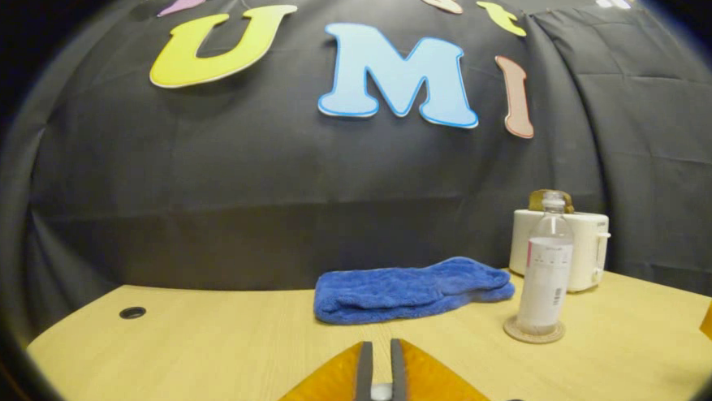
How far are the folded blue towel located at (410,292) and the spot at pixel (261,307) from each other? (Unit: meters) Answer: roughly 0.261 meters
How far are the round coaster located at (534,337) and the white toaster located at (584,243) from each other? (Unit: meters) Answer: roughly 0.239 meters
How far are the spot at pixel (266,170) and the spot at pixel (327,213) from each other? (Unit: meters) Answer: roughly 0.149 meters
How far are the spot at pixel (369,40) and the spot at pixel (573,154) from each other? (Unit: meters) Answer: roughly 0.703 meters
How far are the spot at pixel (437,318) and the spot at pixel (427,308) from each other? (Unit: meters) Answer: roughly 0.027 meters
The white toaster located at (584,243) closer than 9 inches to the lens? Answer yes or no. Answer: No
